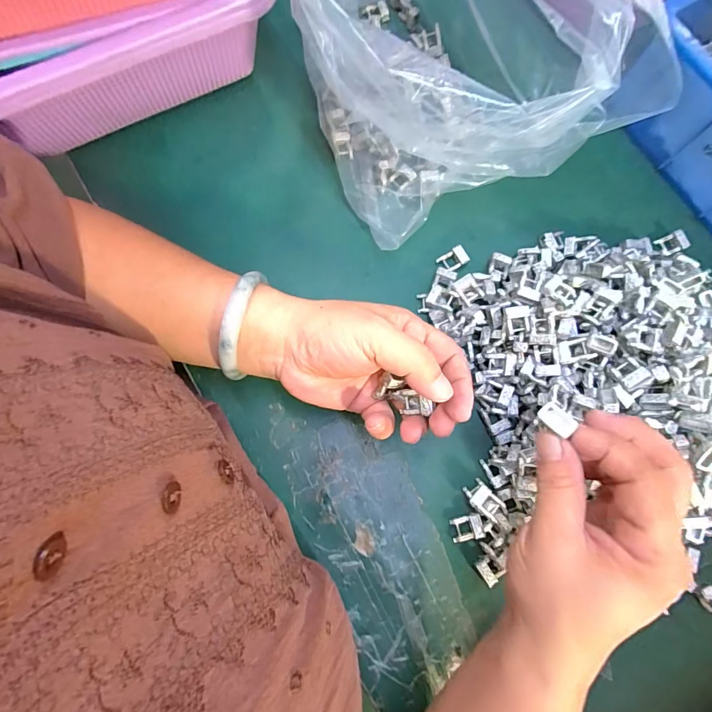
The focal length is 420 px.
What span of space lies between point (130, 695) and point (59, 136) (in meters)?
0.366

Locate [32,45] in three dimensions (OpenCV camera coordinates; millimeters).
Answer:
(-201, -193, 261)

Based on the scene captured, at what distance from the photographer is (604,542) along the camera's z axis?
0.191 m

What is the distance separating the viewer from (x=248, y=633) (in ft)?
0.560

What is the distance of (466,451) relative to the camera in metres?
0.316

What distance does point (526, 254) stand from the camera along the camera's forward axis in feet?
1.112

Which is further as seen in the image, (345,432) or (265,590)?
(345,432)

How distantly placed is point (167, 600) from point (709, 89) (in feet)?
1.537

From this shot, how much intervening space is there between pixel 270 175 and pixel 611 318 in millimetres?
287

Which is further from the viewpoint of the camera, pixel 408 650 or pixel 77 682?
pixel 408 650

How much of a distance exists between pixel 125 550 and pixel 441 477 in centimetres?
21.9

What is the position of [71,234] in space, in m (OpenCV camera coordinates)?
(-0.163, -0.070, 0.242)

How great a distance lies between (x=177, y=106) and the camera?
0.360 metres

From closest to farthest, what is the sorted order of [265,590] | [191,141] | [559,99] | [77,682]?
[77,682]
[265,590]
[559,99]
[191,141]

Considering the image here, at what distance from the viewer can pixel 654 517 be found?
0.179 metres

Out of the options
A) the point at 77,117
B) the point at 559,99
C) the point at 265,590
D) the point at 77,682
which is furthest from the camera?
the point at 77,117

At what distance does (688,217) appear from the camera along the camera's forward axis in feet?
1.209

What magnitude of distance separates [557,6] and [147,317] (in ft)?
1.102

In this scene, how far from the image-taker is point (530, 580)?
0.636 ft

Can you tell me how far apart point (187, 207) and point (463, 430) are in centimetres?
28.9

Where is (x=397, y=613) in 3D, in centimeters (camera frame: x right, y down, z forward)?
(2.8, 17.8, 29.0)

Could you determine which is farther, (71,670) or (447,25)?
(447,25)

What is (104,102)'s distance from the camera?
0.310 metres
